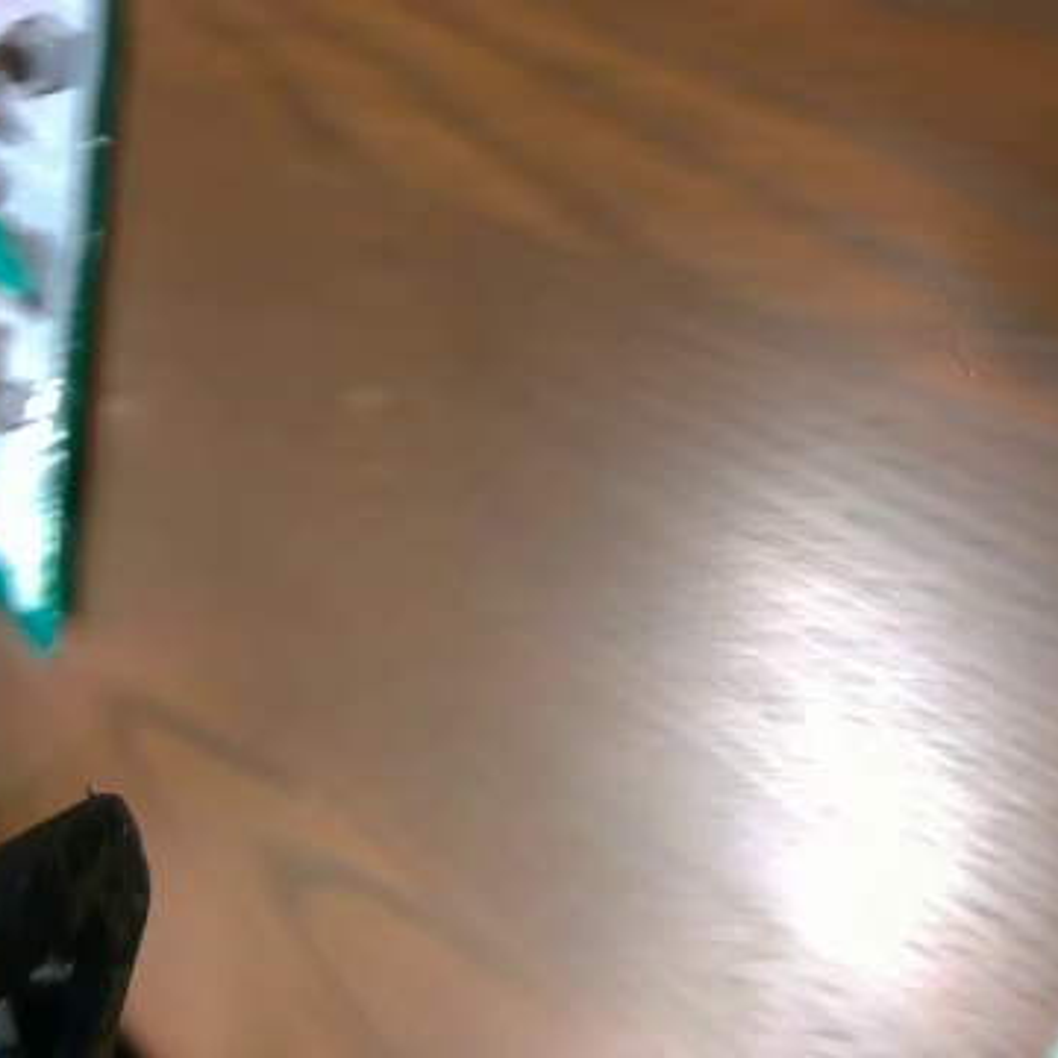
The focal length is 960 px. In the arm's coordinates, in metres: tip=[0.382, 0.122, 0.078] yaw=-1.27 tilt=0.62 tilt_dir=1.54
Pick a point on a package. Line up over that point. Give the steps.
Package: pixel (1, 119)
Going straight down, the gripper lands at: (892, 628)
Gap right in the picture ≈ -0.259 m
Gap up in the picture ≈ 0.104 m
Picture right, in the arm's axes = (cos(yaw), sin(yaw)) = (cos(-1.27), sin(-1.27)) = (0.296, -0.955)
Picture up, in the arm's axes = (-sin(yaw), cos(yaw)) = (0.955, 0.296)
Move = gap right · picture right + gap up · picture up = -0.259 · (0.296, -0.955) + 0.104 · (0.955, 0.296) = (0.023, 0.278) m
Target = tip + move = (0.382, 0.122) + (0.023, 0.278) = (0.405, 0.400) m
Distance to move = √(0.023² + 0.278²) = 0.279 m
Already lined up (within 0.02 m)? 0.279 ≥ 0.02, so no
